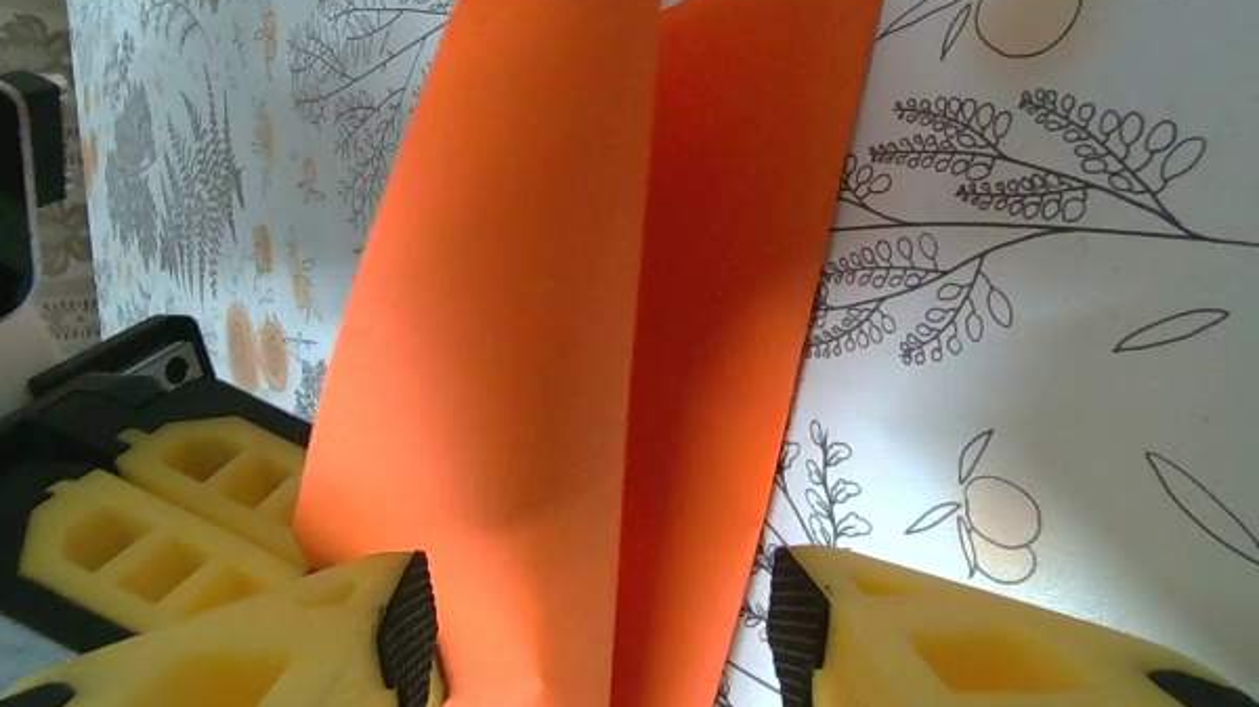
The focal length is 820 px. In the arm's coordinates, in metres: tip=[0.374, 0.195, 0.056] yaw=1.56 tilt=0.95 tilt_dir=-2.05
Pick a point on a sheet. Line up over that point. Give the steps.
Sheet: pixel (1022, 422)
Where the gripper would land: (831, 501)
Error right in the image: about 0.028 m
Error up in the image: about 0.016 m
Image right, in the arm's axes = (cos(yaw), sin(yaw)) = (cos(1.56), sin(1.56)) = (0.011, 1.000)
Image up, in the arm's axes = (-sin(yaw), cos(yaw)) = (-1.000, 0.011)
Move = error right * image right + error up * image up = 0.028 * (0.011, 1.000) + 0.016 * (-1.000, 0.011) = (-0.016, 0.028) m
Goal = tip + move = (0.374, 0.195) + (-0.016, 0.028) = (0.358, 0.223) m
Length of the move = sqrt((-0.016)^2 + 0.028^2) = 0.032 m
Lined up before moving (within 0.02 m)? 0.032 >= 0.02, so no
